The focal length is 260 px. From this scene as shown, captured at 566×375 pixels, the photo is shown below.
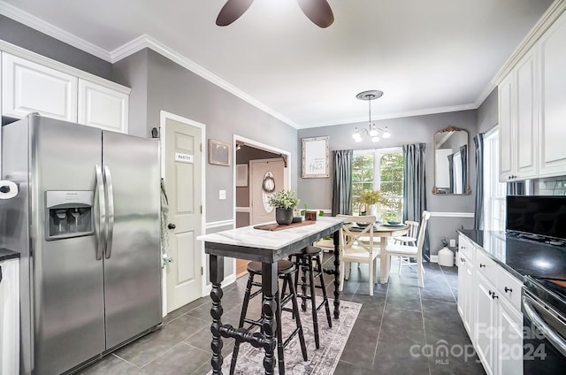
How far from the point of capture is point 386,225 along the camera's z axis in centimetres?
390

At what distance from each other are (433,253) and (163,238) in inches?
182

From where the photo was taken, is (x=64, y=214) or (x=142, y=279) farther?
(x=142, y=279)

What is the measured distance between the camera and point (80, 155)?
189cm

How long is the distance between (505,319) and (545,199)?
1.40 m

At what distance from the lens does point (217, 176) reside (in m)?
3.53

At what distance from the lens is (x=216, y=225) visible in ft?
11.4

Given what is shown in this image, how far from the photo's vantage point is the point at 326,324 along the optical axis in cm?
254

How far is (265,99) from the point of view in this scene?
4.28 meters

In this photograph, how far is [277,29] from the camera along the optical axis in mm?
2428

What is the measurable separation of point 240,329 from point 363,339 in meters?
1.26

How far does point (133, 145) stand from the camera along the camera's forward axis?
221cm

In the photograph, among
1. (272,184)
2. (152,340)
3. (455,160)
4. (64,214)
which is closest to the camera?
(64,214)

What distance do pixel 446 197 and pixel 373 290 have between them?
2.53 meters

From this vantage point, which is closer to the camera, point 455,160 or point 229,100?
point 229,100

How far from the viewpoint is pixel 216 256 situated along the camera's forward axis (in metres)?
1.63

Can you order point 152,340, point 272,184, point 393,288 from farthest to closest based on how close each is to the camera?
point 272,184 > point 393,288 > point 152,340

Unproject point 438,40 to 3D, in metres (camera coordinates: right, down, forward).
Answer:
(1.57, -1.49, 2.59)

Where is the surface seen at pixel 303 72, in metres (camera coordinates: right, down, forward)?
(0.27, -1.49, 3.29)

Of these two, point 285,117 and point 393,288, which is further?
point 285,117

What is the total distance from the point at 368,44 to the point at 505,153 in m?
1.73

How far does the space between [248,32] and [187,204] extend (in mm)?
1959

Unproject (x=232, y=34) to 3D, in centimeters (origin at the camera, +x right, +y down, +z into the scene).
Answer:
(-50, -149, 250)
